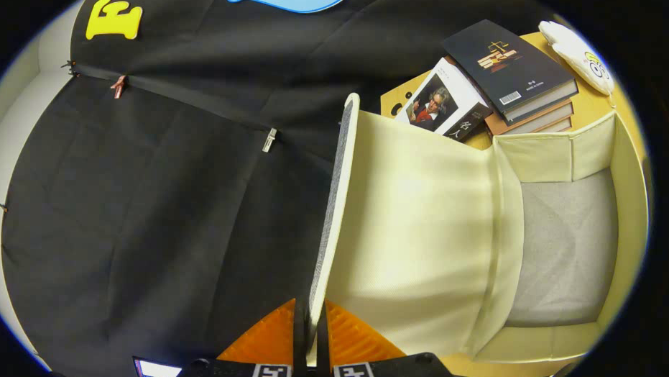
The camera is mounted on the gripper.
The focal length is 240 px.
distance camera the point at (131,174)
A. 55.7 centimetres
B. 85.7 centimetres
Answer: A. 55.7 centimetres
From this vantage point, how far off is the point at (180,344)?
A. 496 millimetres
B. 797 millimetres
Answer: A. 496 millimetres
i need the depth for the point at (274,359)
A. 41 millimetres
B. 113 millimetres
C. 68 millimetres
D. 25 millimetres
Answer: C. 68 millimetres
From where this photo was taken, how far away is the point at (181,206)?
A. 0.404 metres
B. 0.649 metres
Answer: B. 0.649 metres
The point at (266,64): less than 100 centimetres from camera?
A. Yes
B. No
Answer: A. Yes
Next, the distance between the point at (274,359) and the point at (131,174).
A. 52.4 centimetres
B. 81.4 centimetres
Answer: B. 81.4 centimetres
